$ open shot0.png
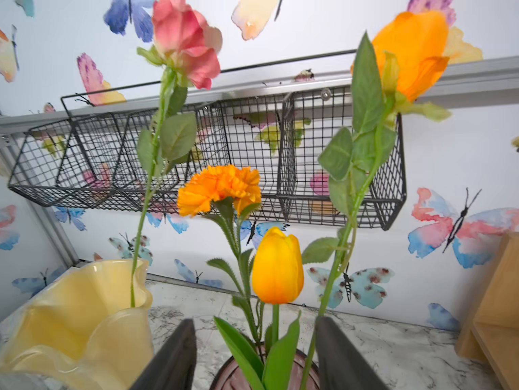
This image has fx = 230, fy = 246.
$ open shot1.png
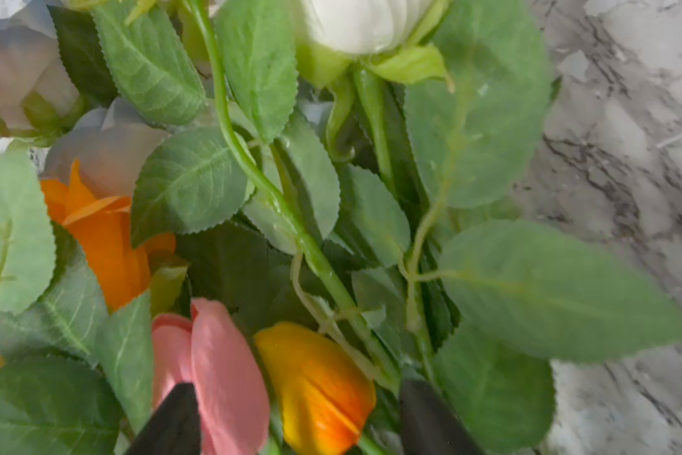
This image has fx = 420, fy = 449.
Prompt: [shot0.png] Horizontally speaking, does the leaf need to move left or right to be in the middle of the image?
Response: left

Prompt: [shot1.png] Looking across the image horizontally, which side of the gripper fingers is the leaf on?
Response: left

